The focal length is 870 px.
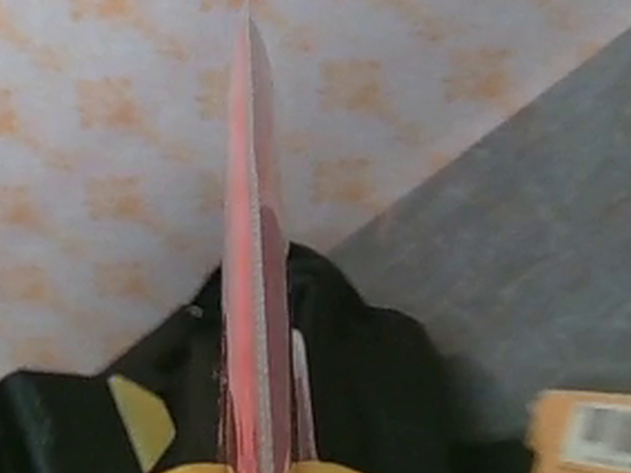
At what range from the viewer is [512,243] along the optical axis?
1.936 feet

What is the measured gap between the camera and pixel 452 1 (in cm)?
61.6

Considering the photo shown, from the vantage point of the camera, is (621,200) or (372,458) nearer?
(372,458)

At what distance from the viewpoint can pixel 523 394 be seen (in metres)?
0.517

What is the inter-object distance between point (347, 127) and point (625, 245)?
24.4 cm

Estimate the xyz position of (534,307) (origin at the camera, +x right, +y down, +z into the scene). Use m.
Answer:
(0.134, 0.043, 0.546)

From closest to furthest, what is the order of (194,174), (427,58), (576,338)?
(576,338), (427,58), (194,174)

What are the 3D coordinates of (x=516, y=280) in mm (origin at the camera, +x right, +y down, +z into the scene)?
(128, 28, 568)

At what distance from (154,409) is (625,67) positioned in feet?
1.410

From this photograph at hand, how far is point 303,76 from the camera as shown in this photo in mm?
652

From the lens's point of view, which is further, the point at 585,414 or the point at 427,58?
the point at 427,58

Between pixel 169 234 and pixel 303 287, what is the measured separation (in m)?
0.242

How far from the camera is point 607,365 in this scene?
48.6cm

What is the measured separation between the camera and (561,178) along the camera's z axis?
1.930 ft

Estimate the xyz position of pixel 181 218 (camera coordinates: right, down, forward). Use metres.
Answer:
(-0.116, -0.016, 0.740)

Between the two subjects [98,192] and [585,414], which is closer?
[585,414]

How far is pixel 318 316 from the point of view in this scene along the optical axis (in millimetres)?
532

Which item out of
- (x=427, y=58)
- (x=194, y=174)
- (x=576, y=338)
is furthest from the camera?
(x=194, y=174)

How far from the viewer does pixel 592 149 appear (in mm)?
581

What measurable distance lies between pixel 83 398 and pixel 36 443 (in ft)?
0.074

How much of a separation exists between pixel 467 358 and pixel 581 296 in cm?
8.4

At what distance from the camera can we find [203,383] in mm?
572

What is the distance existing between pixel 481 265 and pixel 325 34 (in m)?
0.199
